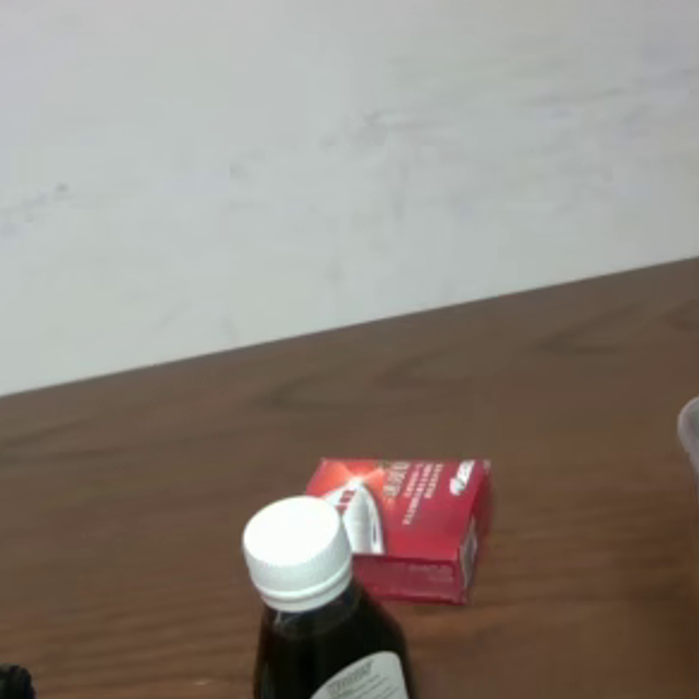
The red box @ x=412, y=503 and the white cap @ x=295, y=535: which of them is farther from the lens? The red box
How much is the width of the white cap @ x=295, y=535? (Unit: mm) Around 29 millimeters
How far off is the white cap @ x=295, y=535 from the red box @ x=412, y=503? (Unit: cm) Around 13.4 centimeters
